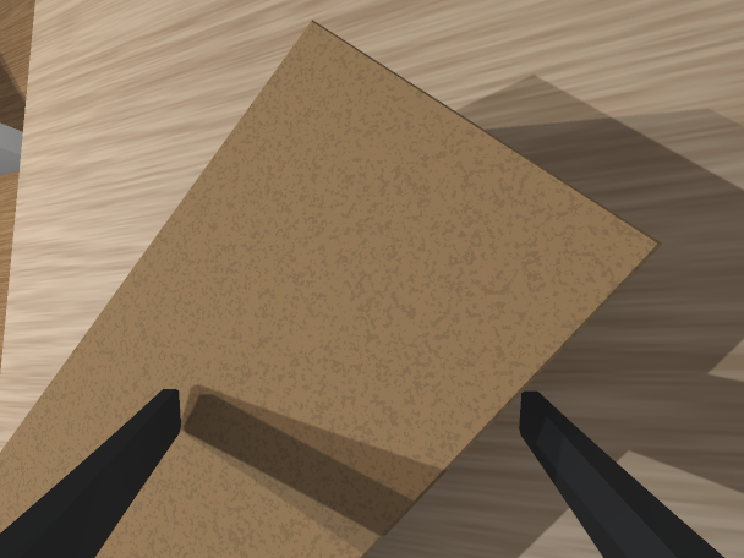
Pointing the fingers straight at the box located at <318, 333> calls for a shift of 0.9 centimeters to the left and 2.8 centimeters up.
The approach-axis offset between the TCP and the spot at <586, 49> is 8.9 centimeters.
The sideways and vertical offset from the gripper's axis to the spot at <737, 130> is 15.8 centimeters to the right and 9.4 centimeters up.
